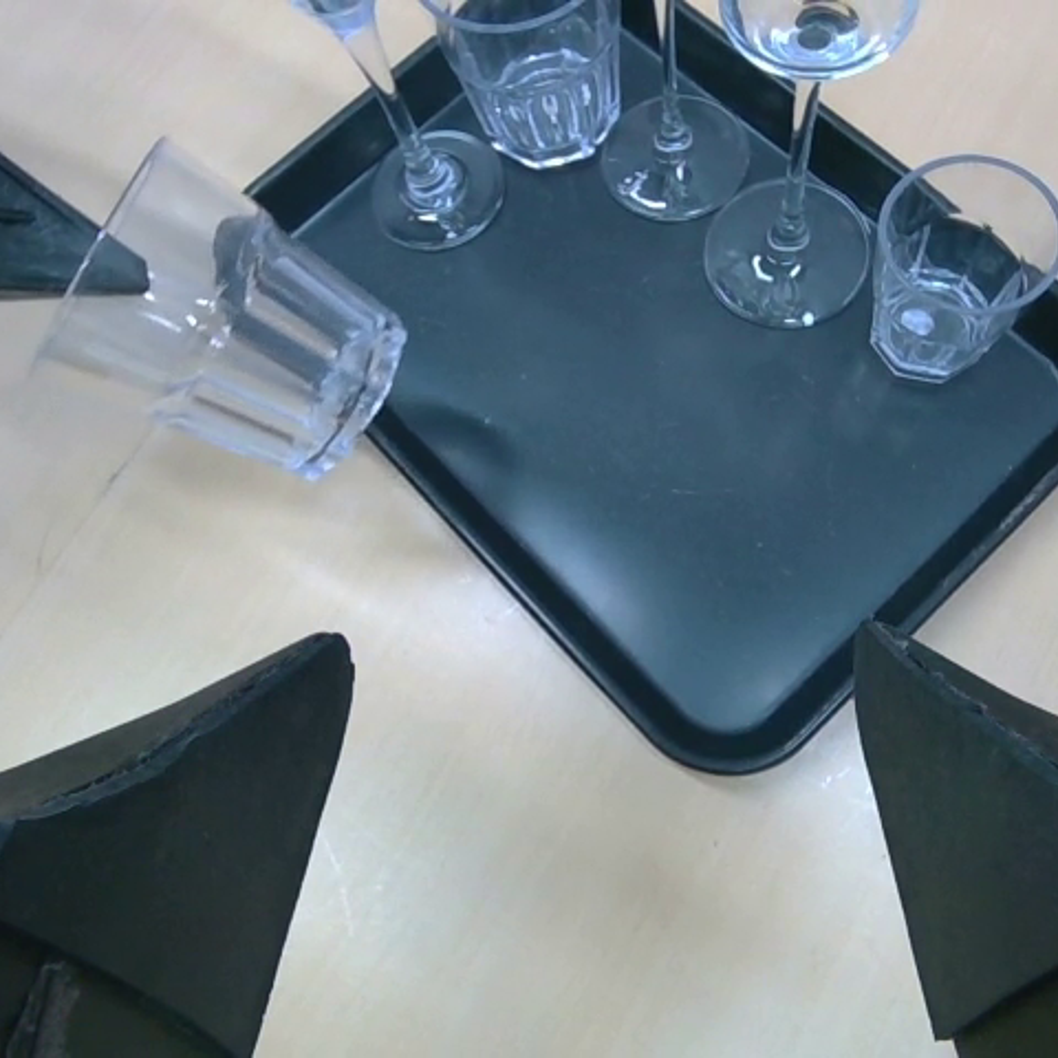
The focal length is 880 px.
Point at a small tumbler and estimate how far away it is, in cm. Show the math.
Pixel: (970, 241)
Edge pixels: (870, 339), (1033, 177)
Size in the image = √((1033 - 870)² + (339 - 177)²) = 230 px
Actual size ≈ 8.2 cm
Depth = focal length · actual size / size in the image = 880 · 8.2 / 230 = 31.4 cm
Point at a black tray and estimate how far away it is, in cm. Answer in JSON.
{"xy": [706, 490], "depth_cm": 35.8}
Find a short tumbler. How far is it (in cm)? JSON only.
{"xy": [534, 65], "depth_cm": 35.1}
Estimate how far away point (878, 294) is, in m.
0.33
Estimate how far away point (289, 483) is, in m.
0.38
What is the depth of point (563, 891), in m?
0.32
